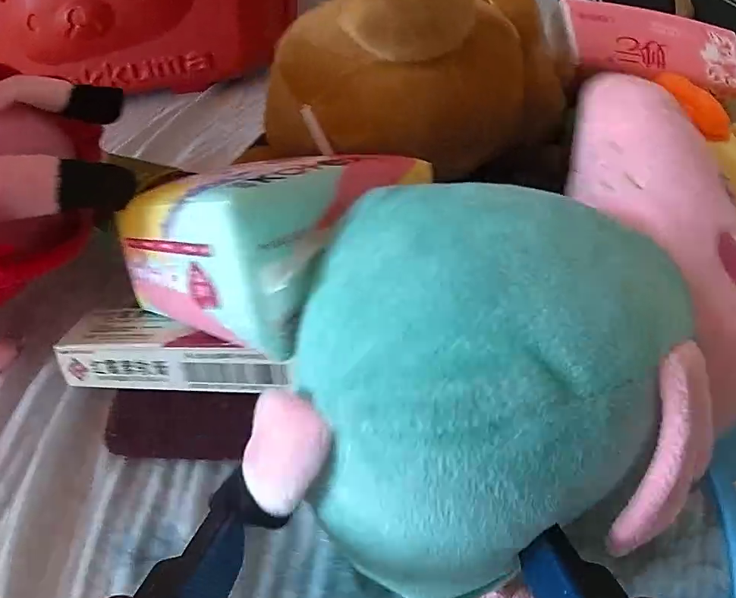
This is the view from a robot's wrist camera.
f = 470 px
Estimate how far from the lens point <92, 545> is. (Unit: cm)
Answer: 12.0 cm
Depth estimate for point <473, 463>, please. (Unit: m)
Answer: 0.079 m
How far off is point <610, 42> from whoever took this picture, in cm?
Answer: 18.9 cm
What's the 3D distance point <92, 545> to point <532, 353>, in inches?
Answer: 5.7 in
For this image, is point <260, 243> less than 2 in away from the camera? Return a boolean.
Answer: false
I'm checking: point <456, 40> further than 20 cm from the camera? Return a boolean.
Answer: false
